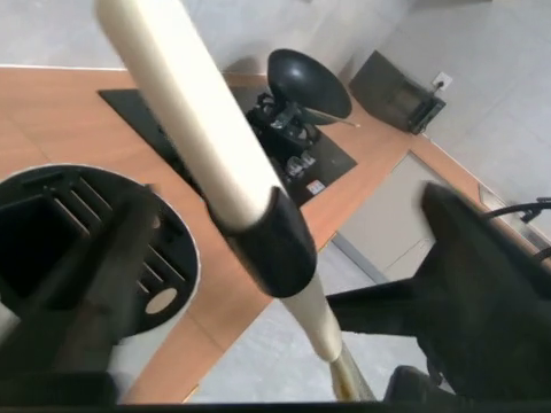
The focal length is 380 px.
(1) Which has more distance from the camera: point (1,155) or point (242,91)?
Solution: point (242,91)
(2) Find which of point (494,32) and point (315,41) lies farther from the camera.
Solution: point (494,32)
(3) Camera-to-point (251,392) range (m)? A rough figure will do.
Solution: 1.3 m
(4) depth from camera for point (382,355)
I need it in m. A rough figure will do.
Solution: 1.8 m
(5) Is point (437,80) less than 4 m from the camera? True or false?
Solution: true
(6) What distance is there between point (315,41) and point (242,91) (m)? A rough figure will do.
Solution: 0.4 m
